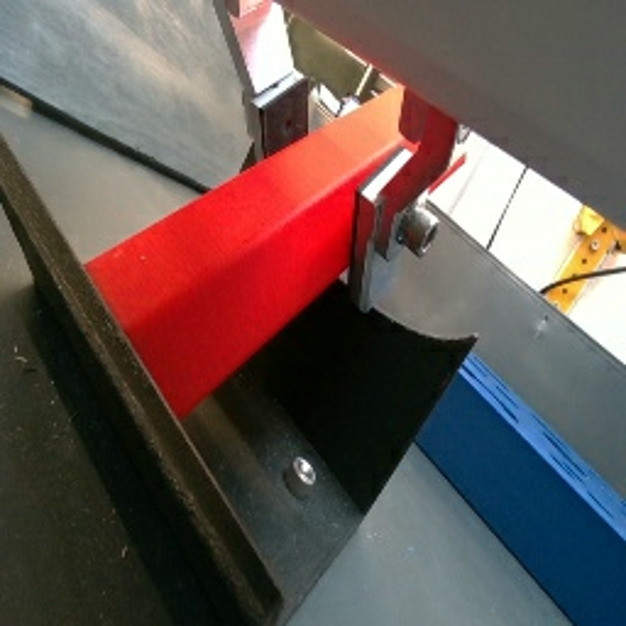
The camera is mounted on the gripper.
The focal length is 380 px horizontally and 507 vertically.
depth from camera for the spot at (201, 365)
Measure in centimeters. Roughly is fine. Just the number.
10
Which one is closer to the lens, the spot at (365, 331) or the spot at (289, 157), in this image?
spot at (289, 157)
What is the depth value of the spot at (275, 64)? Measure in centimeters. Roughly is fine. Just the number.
13
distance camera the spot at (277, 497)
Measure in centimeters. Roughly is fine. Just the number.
13
